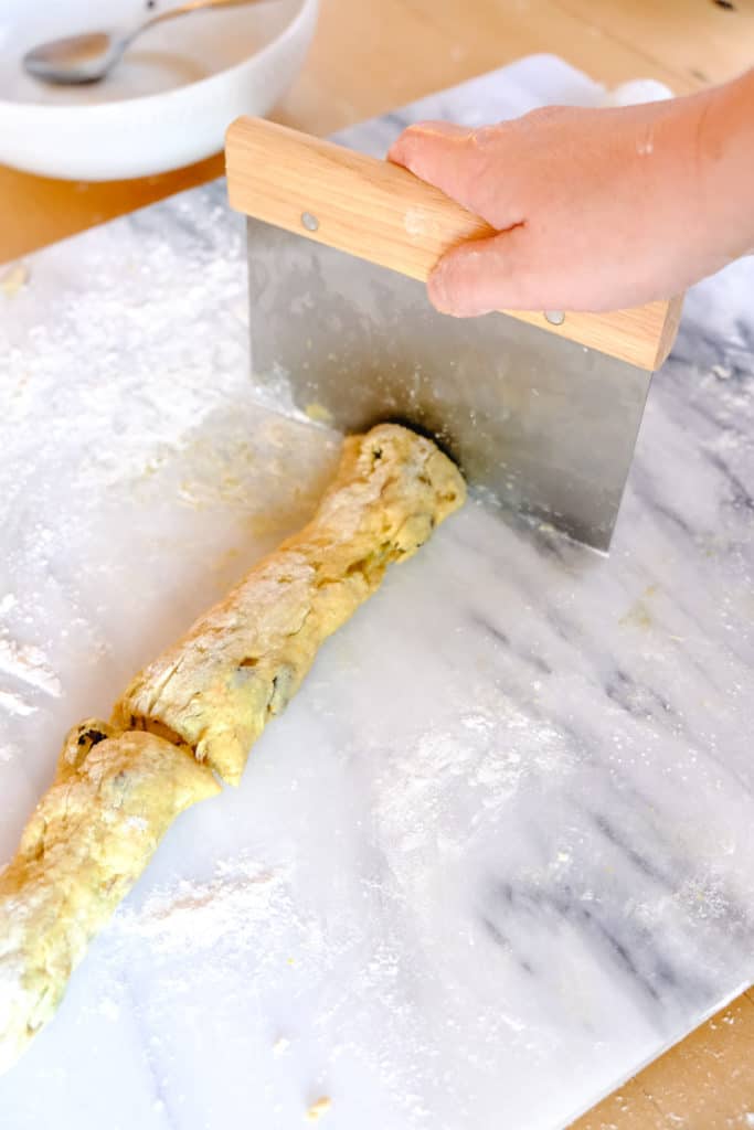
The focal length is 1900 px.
Prompt: i need the depth for the dough piece @ x=293, y=600
Measure in millimeters. Leave out the unit.
Response: 557

Prompt: Say the depth of the wooden handle @ x=397, y=226. Measure in millimeters. Leave out the unit.
Response: 564

Prompt: need distance the pastry scraper @ x=420, y=355 to the surface at x=187, y=764
Measure in millimeters. Leave out the unit.
Response: 155

Prompt: Say whether the pastry scraper @ x=420, y=355 is located less than 1000 millimetres from the camera that shot this.
Response: yep

